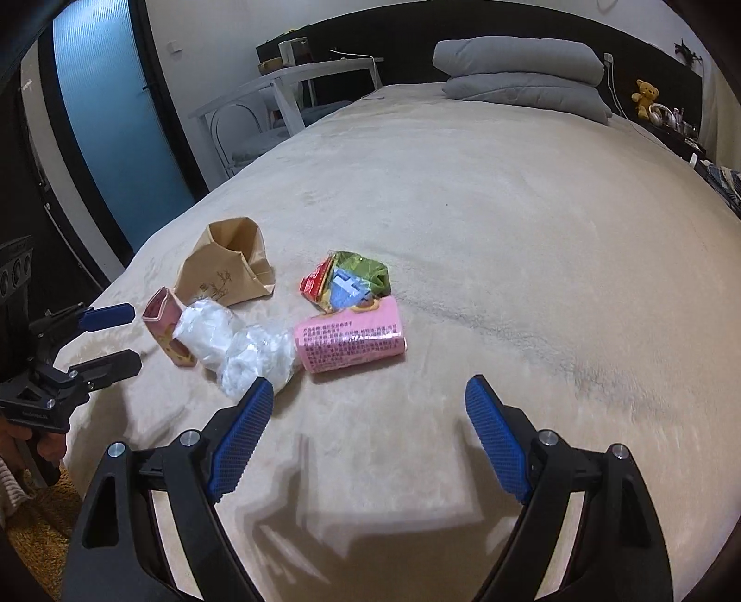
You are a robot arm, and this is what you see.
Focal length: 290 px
Q1. What camera-frame translation would place the red packet at pixel (163, 312) exactly where the torn brown paper bag at pixel (227, 268) is (left/right, up/down, forward/back)? (in inches) Positive means left and down and forward.
A1. [-1.4, -1.4, +1.6]

Q2. left or right: which way does the pink box at pixel (353, 335) go to reach the red packet at pixel (163, 312)?
A2. left

Q3. Is the pink box at pixel (353, 335) less than 0.6 in wide? Return a boolean.
A3. false

